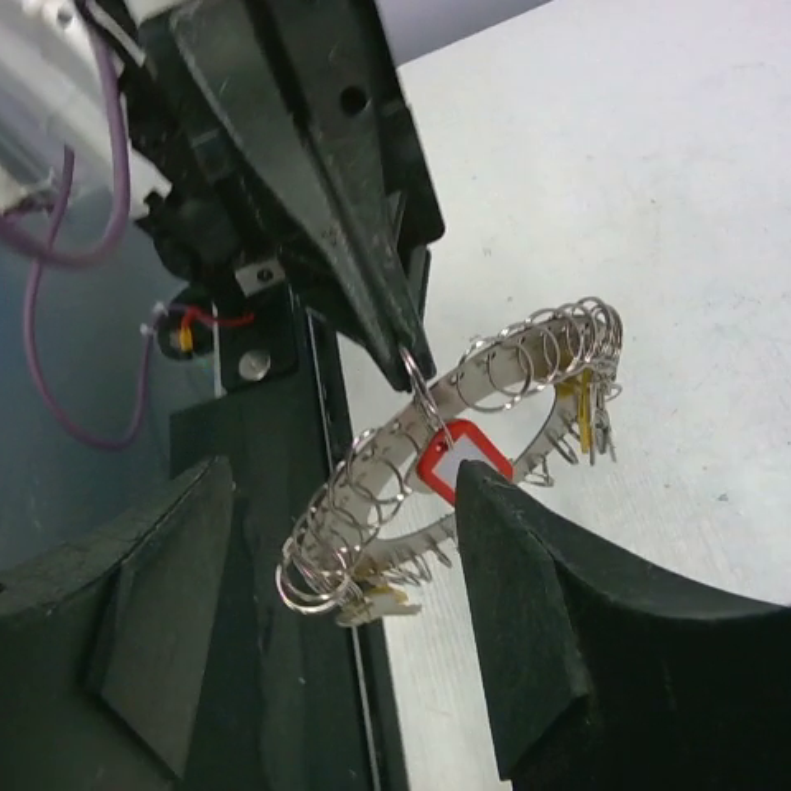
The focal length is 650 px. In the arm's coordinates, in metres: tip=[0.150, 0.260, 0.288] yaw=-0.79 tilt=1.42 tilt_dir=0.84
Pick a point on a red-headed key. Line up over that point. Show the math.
Red-headed key: at (442, 462)
Going straight down, the gripper lands at: (518, 663)
Offset right in the image ≈ 0.017 m, after correcting for the viewing angle (in raw pixels, the point is left of the landing spot)
Offset up in the image ≈ 0.016 m
Image right, in the arm's axes = (cos(yaw), sin(yaw)) = (cos(-0.79), sin(-0.79)) = (0.704, -0.710)
Image up, in the arm's axes = (-sin(yaw), cos(yaw)) = (0.710, 0.704)
Move = offset right * image right + offset up * image up = 0.017 * (0.704, -0.710) + 0.016 * (0.710, 0.704) = (0.023, -0.001) m
Goal = tip + move = (0.150, 0.260) + (0.023, -0.001) = (0.173, 0.259) m
Length of the move = sqrt(0.023^2 + (-0.001)^2) = 0.023 m
Already lined up (within 0.02 m)? 0.023 >= 0.02, so no
